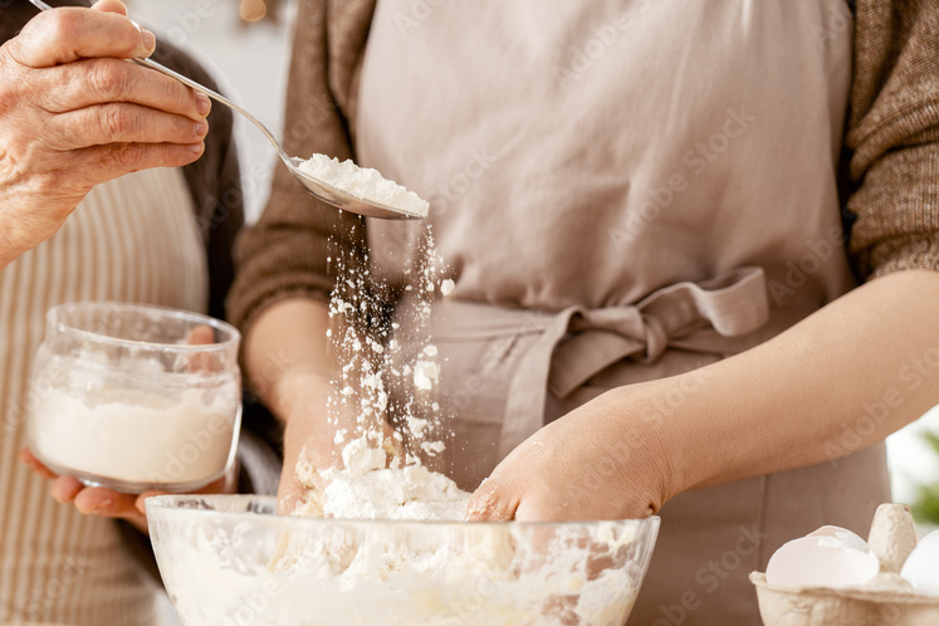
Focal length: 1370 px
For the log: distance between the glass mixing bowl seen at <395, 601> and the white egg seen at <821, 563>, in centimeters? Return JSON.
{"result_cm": 19.5}
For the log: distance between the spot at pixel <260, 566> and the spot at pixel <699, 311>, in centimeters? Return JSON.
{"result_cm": 34.0}
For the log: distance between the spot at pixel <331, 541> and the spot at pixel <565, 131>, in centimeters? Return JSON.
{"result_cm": 34.6}
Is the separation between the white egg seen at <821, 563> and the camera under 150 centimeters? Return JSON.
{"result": true}
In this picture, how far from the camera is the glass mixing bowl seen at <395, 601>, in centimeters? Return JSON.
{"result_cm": 61.7}
